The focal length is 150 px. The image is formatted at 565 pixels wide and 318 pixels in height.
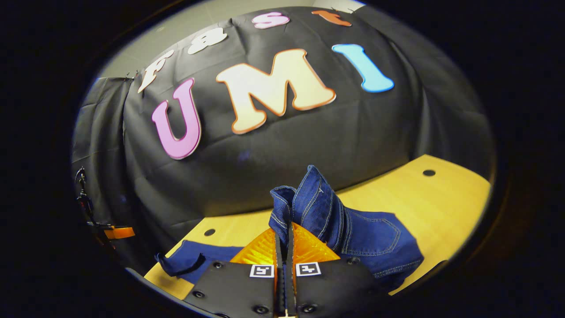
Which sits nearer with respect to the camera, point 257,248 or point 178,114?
point 257,248

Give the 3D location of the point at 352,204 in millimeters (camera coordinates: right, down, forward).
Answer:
(201, 140, 359)

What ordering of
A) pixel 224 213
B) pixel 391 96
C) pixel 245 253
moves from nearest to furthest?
pixel 245 253
pixel 391 96
pixel 224 213

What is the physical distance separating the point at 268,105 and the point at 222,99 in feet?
0.549

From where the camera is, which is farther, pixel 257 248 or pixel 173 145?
pixel 173 145

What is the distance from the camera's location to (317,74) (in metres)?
0.386

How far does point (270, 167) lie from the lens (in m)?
0.453

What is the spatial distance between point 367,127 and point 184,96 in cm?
67.7

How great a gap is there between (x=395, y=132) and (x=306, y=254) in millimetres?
561

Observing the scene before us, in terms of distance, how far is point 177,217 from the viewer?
0.539m

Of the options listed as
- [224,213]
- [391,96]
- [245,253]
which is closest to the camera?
[245,253]

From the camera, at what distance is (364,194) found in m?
0.375

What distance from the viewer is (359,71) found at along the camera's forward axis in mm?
361

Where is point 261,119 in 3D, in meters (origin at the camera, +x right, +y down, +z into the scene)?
(-0.068, -0.151, 0.415)

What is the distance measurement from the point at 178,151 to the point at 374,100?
0.767m

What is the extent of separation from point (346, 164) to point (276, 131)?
0.264m

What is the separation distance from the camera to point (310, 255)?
7.4cm

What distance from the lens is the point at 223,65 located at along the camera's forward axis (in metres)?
0.396

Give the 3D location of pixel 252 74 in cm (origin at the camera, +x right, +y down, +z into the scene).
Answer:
(-10.8, -35.1, 39.6)

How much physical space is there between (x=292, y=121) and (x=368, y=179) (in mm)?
363

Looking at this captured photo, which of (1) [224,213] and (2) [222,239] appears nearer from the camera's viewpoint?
(2) [222,239]

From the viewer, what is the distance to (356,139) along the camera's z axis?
41.8 cm

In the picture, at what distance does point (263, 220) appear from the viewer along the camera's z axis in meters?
0.431
